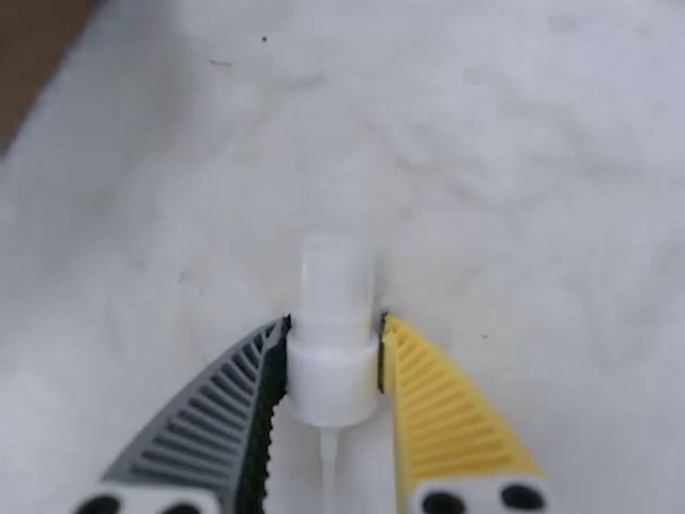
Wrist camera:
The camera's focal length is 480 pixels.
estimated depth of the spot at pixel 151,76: 15.0 cm
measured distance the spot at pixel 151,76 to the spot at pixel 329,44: 5.8 cm
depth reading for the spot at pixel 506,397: 14.3 cm
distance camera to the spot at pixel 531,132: 12.8 cm
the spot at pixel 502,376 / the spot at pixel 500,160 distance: 6.2 cm
